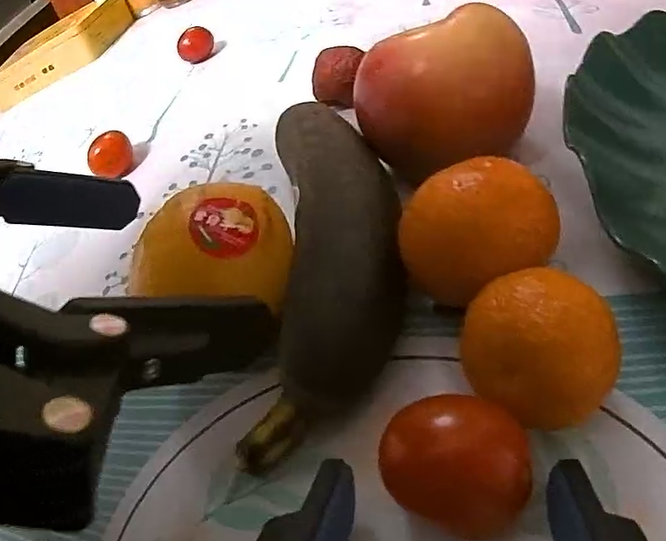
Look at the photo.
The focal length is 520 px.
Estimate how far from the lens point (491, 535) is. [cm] 11.0 cm.
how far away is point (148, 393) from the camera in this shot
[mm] 174 mm.
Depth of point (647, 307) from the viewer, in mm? 134 mm.
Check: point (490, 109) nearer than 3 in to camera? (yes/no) No.
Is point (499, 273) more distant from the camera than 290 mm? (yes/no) No.
